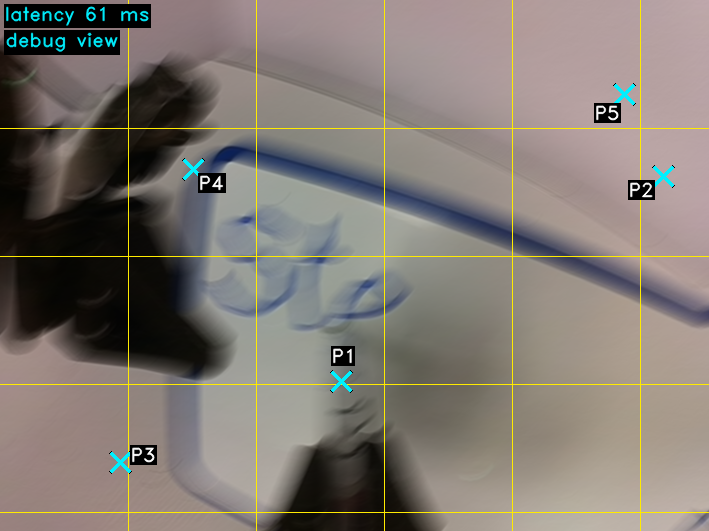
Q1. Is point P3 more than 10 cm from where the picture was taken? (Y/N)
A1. Y

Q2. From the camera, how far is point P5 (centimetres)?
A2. 34.6 cm

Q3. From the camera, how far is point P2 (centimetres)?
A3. 36.9 cm

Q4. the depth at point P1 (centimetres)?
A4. 11.2 cm

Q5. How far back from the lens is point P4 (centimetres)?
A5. 42.8 cm

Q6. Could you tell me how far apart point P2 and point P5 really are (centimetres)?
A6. 12.0 cm

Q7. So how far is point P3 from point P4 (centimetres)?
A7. 33.3 cm

